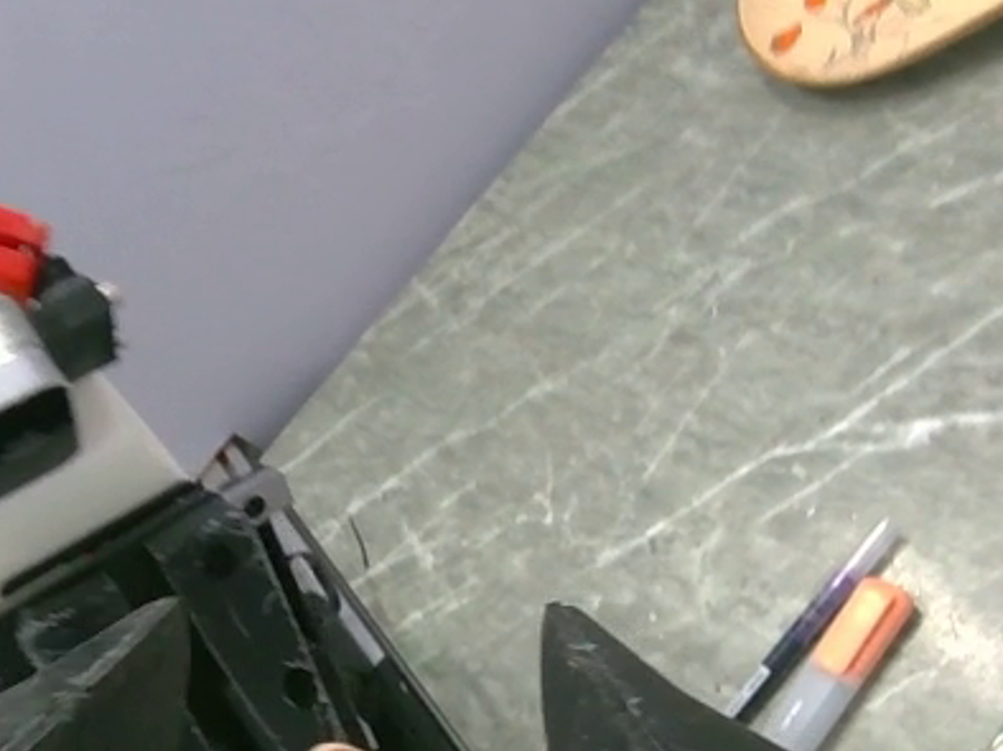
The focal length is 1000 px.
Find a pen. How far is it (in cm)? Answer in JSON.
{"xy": [874, 617], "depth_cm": 40.9}
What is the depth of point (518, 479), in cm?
59.3
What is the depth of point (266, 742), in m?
0.21
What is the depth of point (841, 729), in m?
0.41
